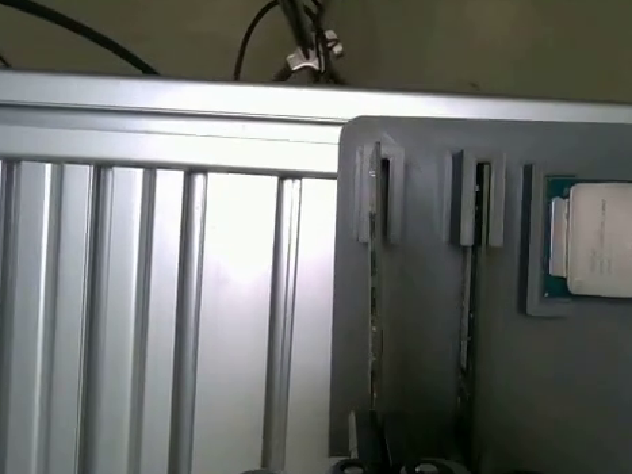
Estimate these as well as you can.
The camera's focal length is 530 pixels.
| the point at column 217, row 336 range from camera | 9 inches |
| farther object (the point at column 409, row 84 | the point at column 163, row 161) | The point at column 409, row 84 |
| direct distance the point at column 163, row 161–the point at column 409, row 84 | 36 inches |
